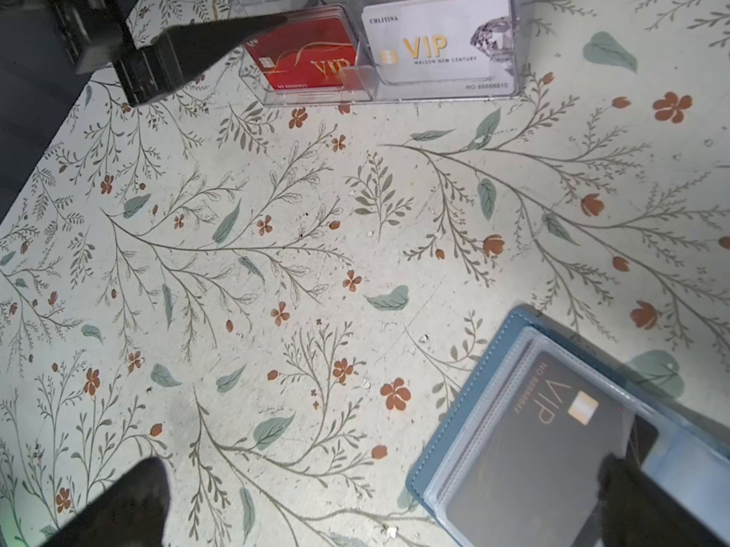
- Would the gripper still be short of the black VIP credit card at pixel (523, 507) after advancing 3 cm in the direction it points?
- yes
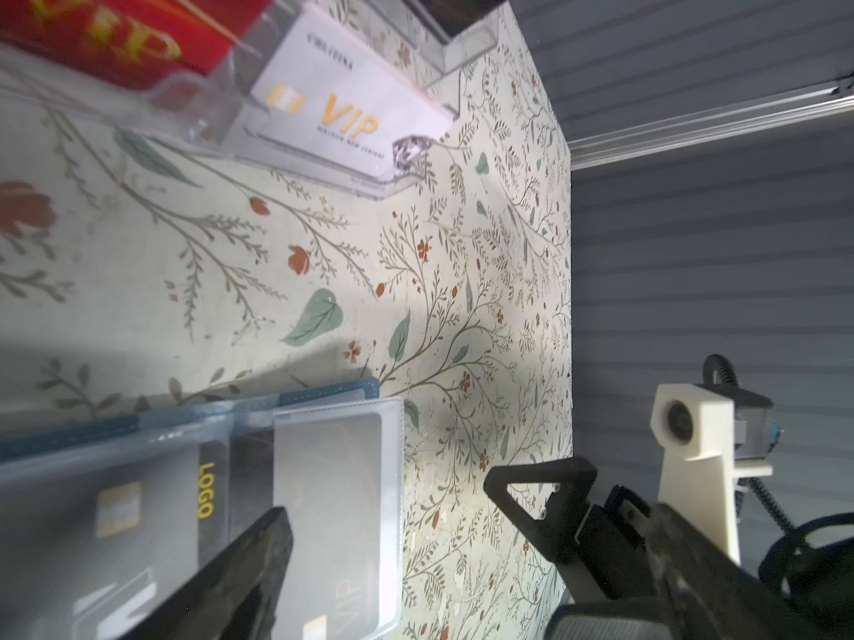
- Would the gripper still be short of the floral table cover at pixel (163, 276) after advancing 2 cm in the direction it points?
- yes
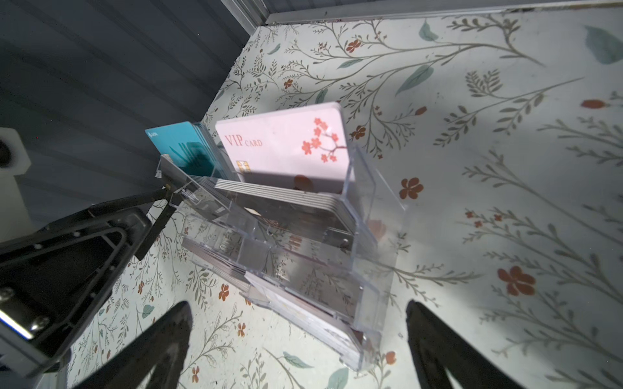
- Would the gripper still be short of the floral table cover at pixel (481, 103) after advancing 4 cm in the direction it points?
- yes
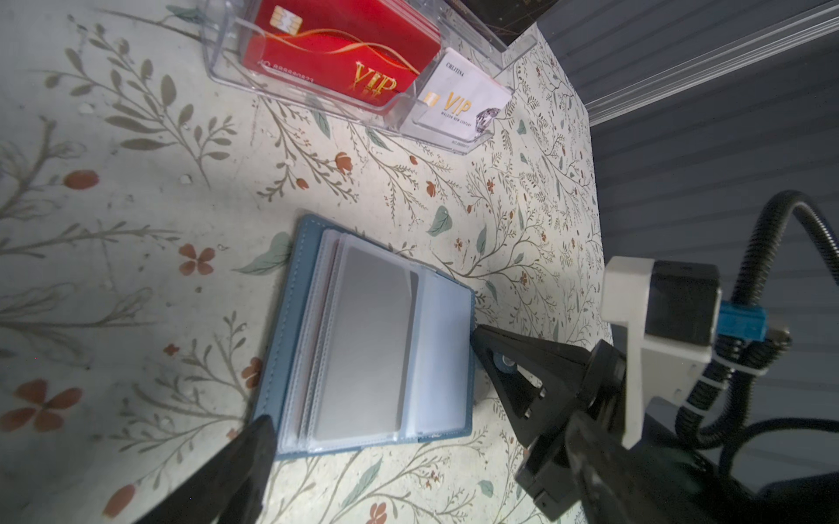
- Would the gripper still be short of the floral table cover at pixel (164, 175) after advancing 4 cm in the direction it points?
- yes
